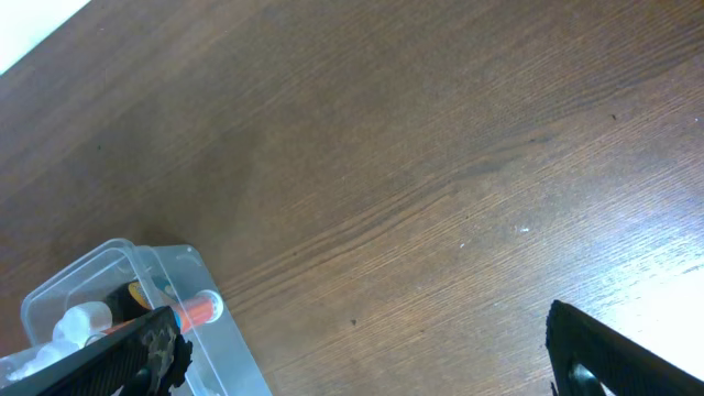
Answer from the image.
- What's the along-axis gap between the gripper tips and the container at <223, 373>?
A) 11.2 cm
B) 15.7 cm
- B
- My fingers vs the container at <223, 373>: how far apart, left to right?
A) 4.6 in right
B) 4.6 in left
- B
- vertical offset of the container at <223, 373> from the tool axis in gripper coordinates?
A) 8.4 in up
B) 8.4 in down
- B
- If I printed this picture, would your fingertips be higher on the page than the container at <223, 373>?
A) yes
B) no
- A
